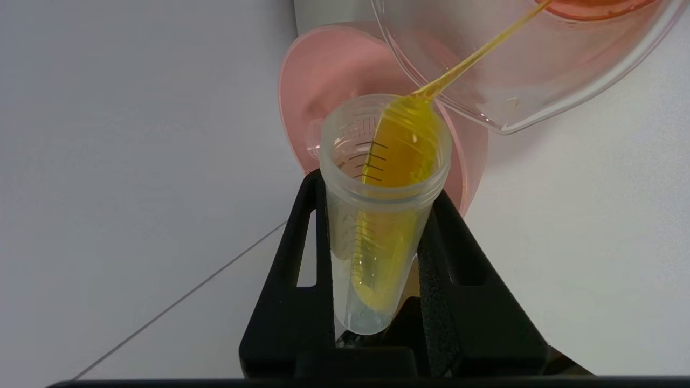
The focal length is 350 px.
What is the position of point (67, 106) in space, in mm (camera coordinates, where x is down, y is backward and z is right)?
(-52, -212, -169)

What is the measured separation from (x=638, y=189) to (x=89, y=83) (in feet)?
1.070

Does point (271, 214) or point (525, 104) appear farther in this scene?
point (271, 214)

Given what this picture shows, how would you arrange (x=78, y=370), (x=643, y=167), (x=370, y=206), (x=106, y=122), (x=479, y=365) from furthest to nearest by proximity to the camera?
(x=78, y=370)
(x=106, y=122)
(x=643, y=167)
(x=370, y=206)
(x=479, y=365)

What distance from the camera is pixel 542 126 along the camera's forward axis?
204 millimetres

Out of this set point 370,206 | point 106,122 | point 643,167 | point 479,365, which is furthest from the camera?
point 106,122

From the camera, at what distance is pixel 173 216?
0.999ft

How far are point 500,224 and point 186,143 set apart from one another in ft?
0.844

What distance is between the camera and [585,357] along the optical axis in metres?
0.280

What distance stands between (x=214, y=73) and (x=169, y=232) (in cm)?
14.5

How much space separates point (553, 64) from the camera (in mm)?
182

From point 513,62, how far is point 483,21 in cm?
2.9

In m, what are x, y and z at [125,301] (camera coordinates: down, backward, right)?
(0.098, -0.307, -0.192)

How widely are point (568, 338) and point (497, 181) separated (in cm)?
15.2

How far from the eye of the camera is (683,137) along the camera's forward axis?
16.1cm

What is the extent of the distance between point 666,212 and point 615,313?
3.71 inches

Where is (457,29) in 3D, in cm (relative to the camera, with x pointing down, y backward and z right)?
(-9.8, -20.9, 7.0)

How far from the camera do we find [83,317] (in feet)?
0.934

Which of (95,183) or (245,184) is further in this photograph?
(245,184)

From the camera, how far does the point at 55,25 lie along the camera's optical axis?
0.627 ft

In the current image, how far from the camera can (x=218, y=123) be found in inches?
11.61

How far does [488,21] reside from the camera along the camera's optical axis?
0.636ft
